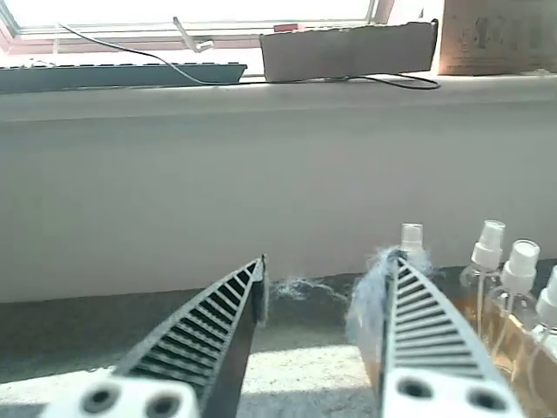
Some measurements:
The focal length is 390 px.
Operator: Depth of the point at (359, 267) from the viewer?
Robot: 0.563 metres
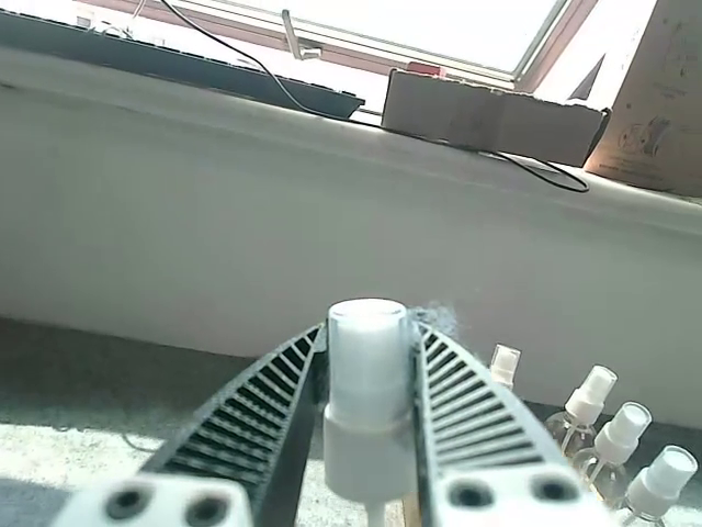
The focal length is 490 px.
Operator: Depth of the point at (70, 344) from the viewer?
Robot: 0.502 metres
